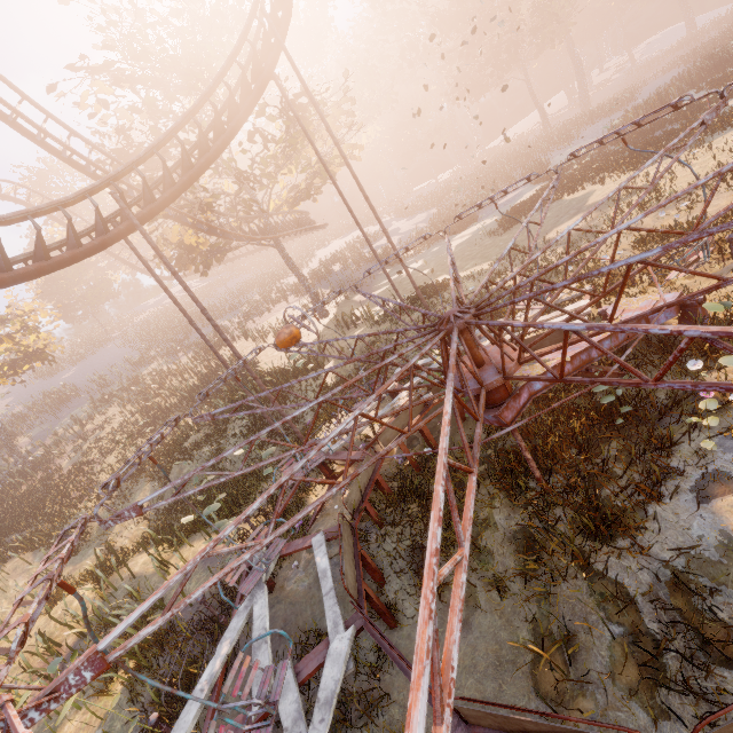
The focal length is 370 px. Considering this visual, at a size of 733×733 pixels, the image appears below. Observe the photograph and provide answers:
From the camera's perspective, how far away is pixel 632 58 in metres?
66.8

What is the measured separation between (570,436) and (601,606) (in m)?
2.95

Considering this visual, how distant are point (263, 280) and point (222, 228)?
2972cm

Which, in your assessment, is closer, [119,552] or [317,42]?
[119,552]

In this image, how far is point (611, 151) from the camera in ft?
74.6

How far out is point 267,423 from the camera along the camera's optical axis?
15.7m

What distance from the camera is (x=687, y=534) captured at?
4.41 metres

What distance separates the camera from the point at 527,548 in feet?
18.3

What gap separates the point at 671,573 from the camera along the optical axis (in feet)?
13.6

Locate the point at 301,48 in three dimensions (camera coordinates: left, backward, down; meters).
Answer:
(8.19, -46.38, -40.22)

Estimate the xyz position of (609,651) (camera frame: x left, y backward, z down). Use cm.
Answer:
(-263, -396, 308)

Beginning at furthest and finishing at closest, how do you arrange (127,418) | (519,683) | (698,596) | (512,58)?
(512,58) → (127,418) → (519,683) → (698,596)

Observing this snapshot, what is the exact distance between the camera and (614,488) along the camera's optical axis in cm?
537

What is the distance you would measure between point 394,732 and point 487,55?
6278 centimetres

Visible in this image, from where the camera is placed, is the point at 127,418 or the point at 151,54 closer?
the point at 151,54

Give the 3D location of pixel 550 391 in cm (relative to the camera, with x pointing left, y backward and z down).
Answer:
(-399, -795, 53)

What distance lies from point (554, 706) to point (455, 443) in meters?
5.10

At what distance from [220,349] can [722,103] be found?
1253 inches

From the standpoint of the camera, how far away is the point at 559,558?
5062 mm

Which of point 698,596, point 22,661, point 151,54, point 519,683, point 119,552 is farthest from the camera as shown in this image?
point 151,54

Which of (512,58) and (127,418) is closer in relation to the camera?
(127,418)

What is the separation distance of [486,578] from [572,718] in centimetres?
258

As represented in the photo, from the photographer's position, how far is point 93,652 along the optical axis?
2254mm
